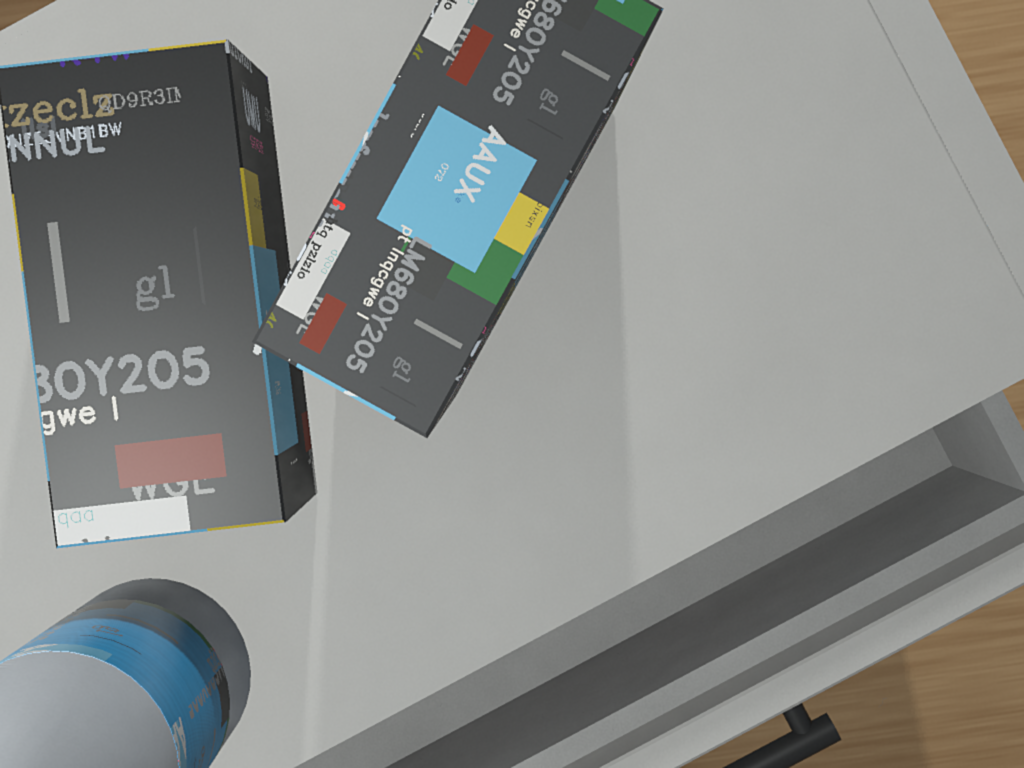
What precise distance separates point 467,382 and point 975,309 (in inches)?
6.15

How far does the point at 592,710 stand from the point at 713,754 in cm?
41.8

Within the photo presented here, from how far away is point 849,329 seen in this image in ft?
1.752

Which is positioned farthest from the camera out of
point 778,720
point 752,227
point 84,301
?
point 778,720

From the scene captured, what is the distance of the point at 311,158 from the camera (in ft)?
1.746

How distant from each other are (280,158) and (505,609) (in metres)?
0.154

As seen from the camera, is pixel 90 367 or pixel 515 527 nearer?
pixel 90 367

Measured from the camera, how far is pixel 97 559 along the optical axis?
53.7 cm

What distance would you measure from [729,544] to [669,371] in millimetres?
164

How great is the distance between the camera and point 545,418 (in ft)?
1.756

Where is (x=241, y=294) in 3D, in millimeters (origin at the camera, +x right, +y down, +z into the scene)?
(-71, -23, 459)

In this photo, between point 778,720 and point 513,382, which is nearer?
point 513,382

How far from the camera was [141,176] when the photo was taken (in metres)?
0.457

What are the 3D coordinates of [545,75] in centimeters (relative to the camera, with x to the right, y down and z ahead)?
(0.7, -6.2, 35.4)

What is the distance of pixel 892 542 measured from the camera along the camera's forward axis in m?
0.609

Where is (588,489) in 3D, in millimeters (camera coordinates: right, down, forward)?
(23, 32, 536)

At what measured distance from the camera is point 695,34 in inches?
20.88

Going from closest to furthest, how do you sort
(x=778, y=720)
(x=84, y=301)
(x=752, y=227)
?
(x=84, y=301) → (x=752, y=227) → (x=778, y=720)

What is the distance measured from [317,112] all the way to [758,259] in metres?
0.141

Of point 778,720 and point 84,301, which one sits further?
point 778,720

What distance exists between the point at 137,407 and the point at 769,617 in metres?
0.242

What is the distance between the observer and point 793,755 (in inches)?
24.24

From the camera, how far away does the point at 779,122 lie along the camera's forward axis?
0.531 metres
